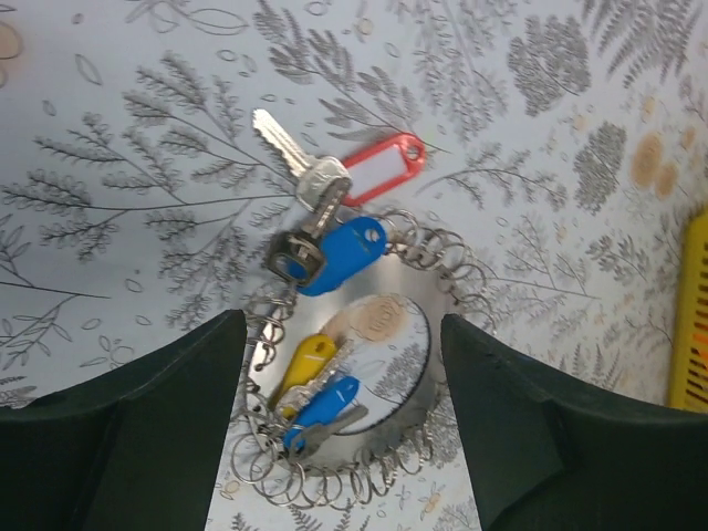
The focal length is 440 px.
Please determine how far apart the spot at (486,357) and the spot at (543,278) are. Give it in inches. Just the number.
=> 8.9
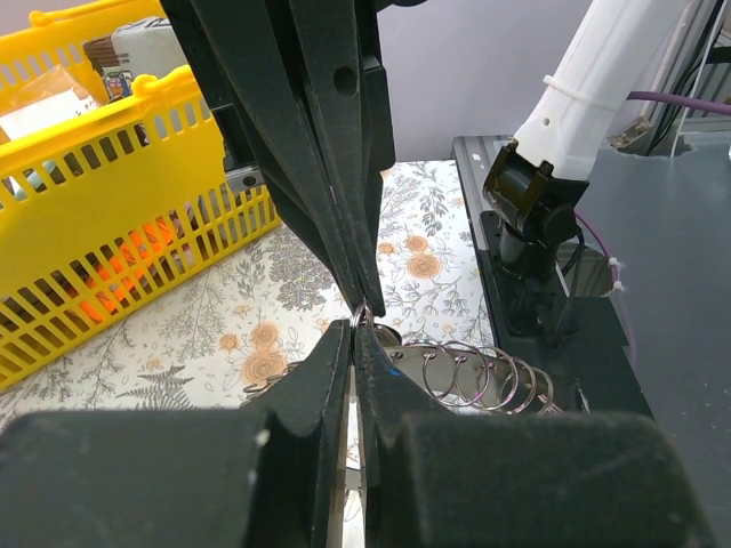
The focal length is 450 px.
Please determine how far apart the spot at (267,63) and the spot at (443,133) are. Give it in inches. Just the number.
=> 24.7
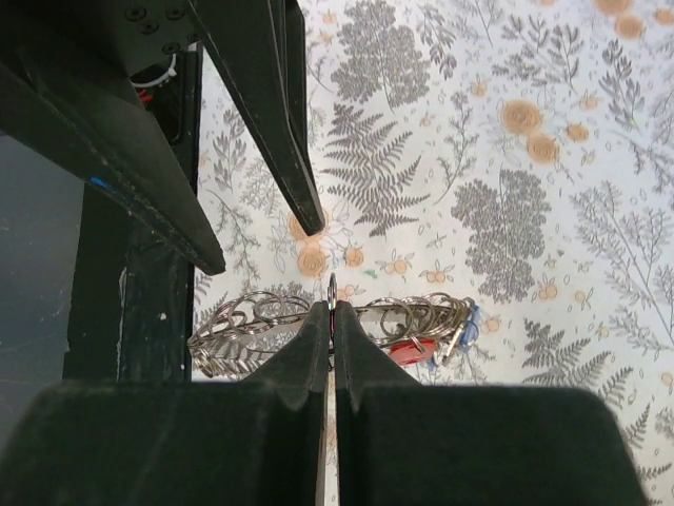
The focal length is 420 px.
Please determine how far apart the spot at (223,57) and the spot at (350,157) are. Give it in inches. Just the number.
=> 13.0
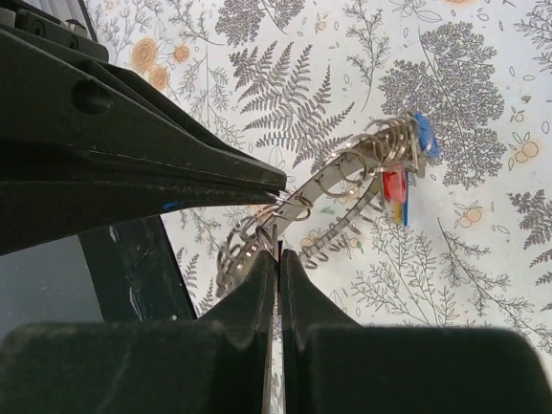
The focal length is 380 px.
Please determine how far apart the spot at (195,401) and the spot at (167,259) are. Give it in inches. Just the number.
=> 15.3
